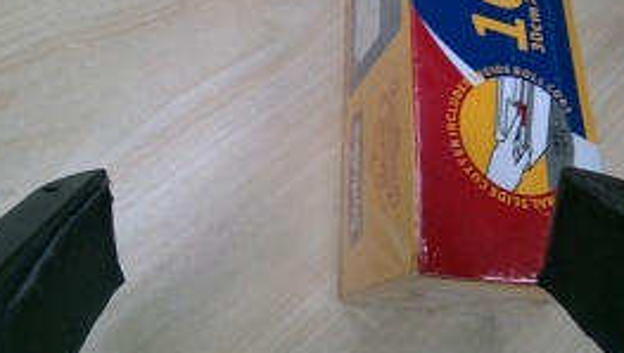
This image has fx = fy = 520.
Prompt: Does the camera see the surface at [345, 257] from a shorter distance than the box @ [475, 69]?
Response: no

